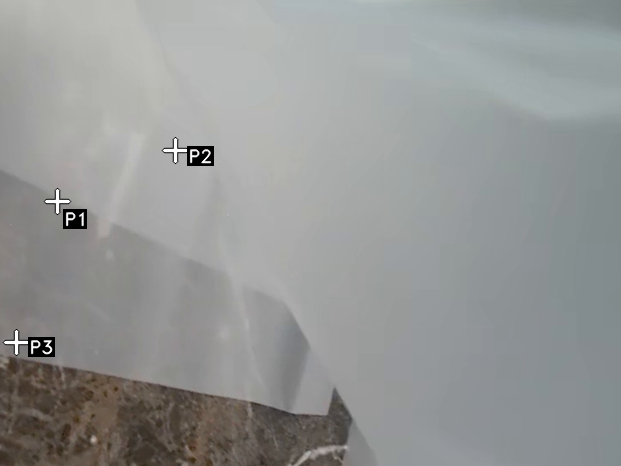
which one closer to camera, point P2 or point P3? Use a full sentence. Of point P3 and point P2, the one nearer the lens is point P3.
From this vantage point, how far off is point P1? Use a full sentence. Point P1 lies at roughly 164 millimeters from the camera.
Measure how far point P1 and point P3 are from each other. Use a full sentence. A straight line from point P1 to point P3 would be 43 millimeters long.
